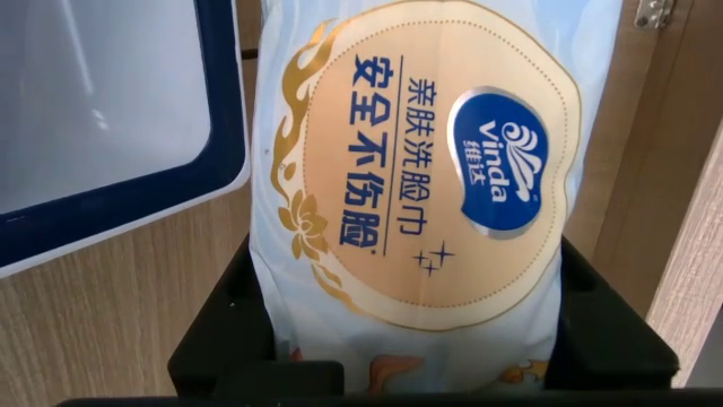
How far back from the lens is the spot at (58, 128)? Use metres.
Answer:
0.134 metres
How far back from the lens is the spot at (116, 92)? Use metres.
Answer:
0.139 metres
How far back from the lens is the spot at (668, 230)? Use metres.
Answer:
0.194 metres
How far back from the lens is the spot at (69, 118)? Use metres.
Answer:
0.135 metres
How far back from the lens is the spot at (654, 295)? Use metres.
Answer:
0.202 metres
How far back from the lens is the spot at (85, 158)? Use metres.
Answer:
0.141 metres
